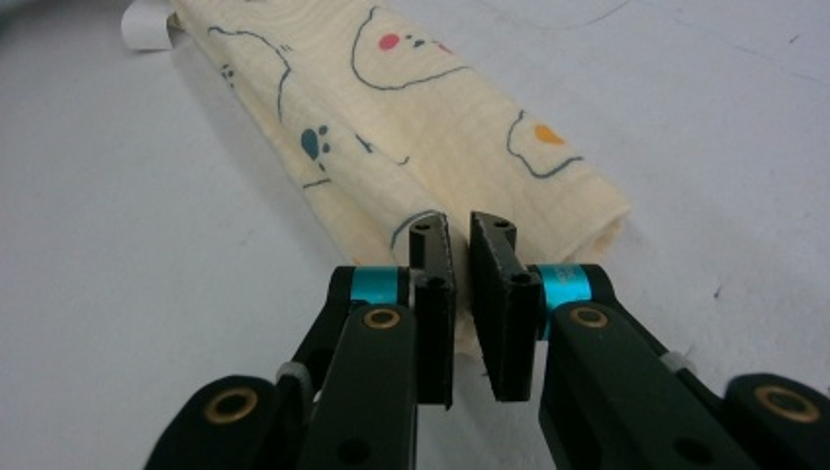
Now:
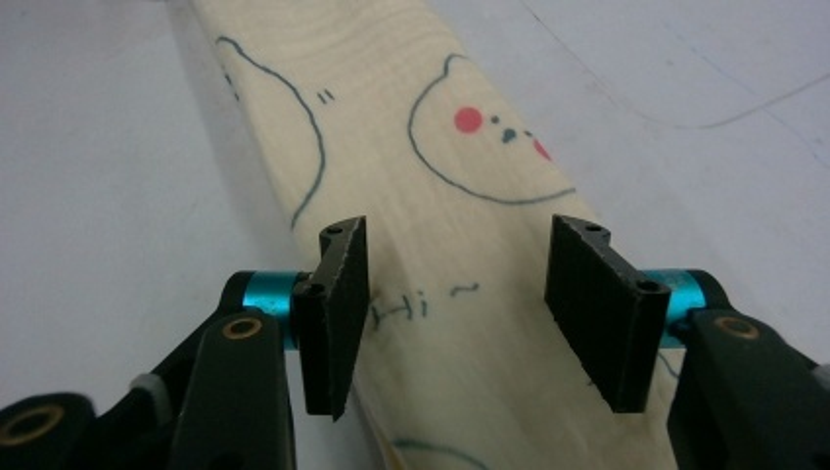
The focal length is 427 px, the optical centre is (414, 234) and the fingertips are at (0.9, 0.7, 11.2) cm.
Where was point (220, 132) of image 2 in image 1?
[225, 118]
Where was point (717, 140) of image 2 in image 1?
[600, 28]
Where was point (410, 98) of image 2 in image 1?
[349, 42]
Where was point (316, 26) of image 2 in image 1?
[280, 13]
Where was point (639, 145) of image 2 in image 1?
[539, 46]
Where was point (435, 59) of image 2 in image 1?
[362, 11]
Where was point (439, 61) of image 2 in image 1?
[365, 11]
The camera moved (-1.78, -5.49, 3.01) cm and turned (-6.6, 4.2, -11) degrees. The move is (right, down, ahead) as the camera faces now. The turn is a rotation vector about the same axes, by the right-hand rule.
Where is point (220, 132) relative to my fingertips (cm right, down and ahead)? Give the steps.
Same point in image 1: (225, 118)
Lens distortion: small
Without the rotation = (225, 118) rotated by (6.6, -4.2, 11) degrees = (210, 18)
Disparity in y = 18 - 132 = -114 px
Pixels from centre = 18 - 234 = -216 px
Depth = (focal length · move down - pixels from centre · move ahead) / disparity = (427 · (-5.49) - (-216) · 3.01) / (-114) = (-2344.23 - (-650.16)) / (-114) = -1694.07 / (-114) = 14.9 cm
Right of the camera = (x - centre x) · depth / focal length = (220 - 414) · 14.9 / 427 = -6.8 cm
Down from the camera = (y - centre y) · depth / focal length = (132 - 234) · 14.9 / 427 = -3.6 cm
Offset = (right, down, depth) - fingertips = (-6.8, -3.6, 14.9) - (0.9, 0.7, 11.2) = (-7.7, -4.3, 3.7) cm
Between the fingers? no
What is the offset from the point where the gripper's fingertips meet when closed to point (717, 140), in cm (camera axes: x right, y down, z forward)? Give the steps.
Same point in image 1: (600, 28)
Lens distortion: small
Without the rotation = (600, 28) rotated by (6.6, -4.2, 11) degrees = (615, 11)
Disparity in y = 11 - 140 = -129 px
Pixels from centre = 11 - 234 = -223 px
Depth = (focal length · move down - pixels from centre · move ahead) / disparity = (427 · (-5.49) - (-223) · 3.01) / (-129) = (-2344.23 - (-671.23)) / (-129) = -1673 / (-129) = 13.0 cm
Right of the camera ≈ 9.4 cm
Down from the camera ≈ -2.9 cm
Offset = (right, down, depth) - fingertips = (9.4, -2.9, 13.0) - (0.9, 0.7, 11.2) = (8.5, -3.6, 1.8) cm
Between the fingers? no
